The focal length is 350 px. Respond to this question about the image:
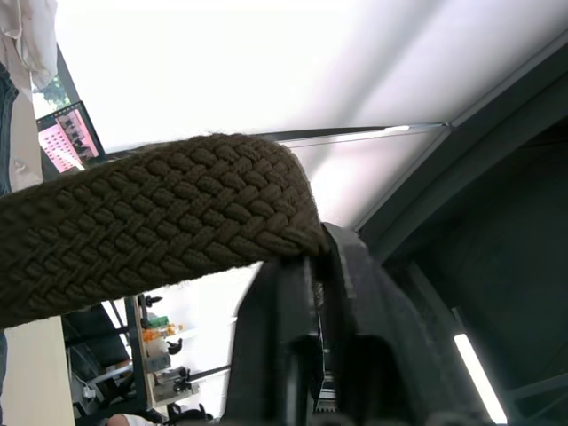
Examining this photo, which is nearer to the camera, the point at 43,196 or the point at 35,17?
the point at 43,196

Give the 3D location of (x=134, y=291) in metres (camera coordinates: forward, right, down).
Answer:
(0.082, -0.035, 0.018)

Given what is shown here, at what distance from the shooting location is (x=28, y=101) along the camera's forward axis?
0.596 m

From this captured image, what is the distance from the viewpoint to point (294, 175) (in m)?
0.085

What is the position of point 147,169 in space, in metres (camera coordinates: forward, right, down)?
(0.083, -0.032, -0.011)

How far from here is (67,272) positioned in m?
0.086

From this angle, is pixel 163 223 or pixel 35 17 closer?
pixel 163 223

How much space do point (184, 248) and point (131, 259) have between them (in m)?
0.013

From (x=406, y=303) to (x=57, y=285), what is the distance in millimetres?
83

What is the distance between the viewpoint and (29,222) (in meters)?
0.086

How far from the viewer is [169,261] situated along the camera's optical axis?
77 millimetres

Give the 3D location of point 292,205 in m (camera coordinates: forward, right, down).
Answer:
(0.080, 0.002, -0.002)

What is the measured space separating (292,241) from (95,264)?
0.156 feet

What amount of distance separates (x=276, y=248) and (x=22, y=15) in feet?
2.278

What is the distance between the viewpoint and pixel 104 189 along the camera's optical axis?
0.274 feet

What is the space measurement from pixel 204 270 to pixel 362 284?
3.4 centimetres

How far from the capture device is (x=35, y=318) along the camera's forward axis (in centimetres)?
9.0

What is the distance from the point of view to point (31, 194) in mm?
88

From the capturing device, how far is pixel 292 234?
0.076m
